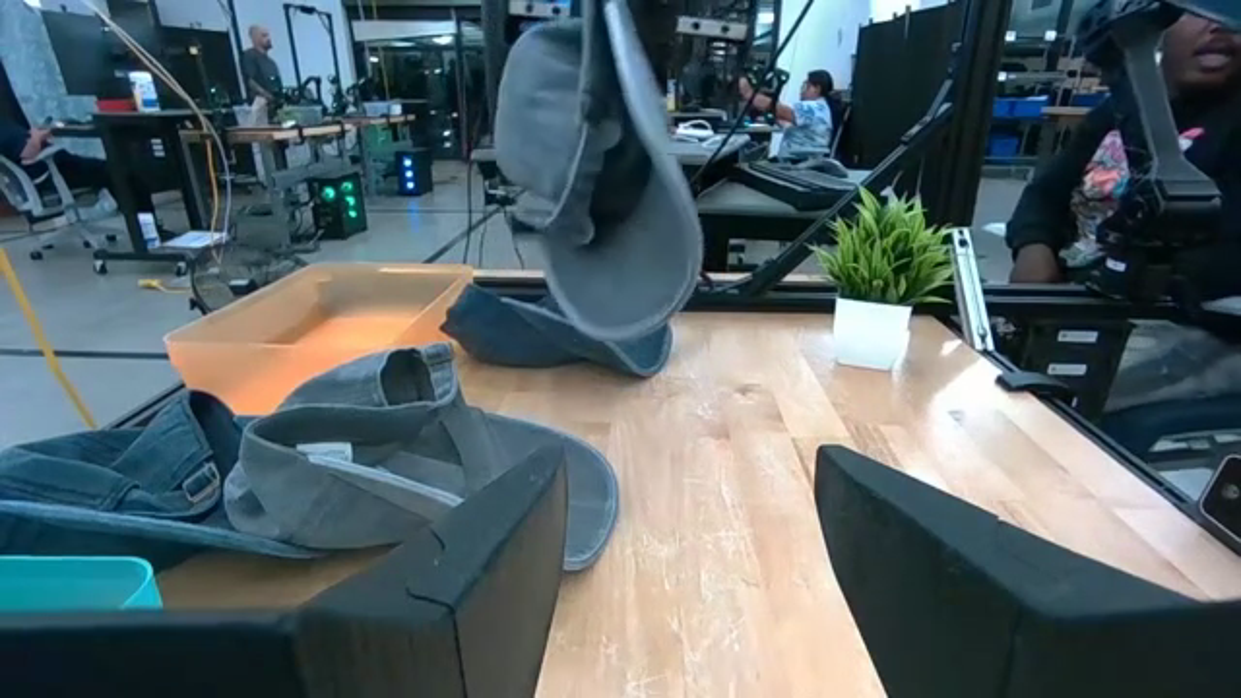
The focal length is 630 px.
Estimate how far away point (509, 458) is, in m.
0.431
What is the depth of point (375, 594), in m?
0.060
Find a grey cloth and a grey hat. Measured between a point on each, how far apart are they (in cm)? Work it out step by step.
Grey cloth: pixel (346, 439), depth ~ 36.7 cm
Grey hat: pixel (578, 107), depth ~ 34.0 cm
Offset in the image plane ~ 23.0 cm
Depth offset = 36.7 - 34.0 = 2.7 cm
Total distance = sqrt(offset in the image plane**2 + depth offset**2) = sqrt(23.0**2 + 2.7**2) = 23.2 cm
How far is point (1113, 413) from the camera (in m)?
0.800
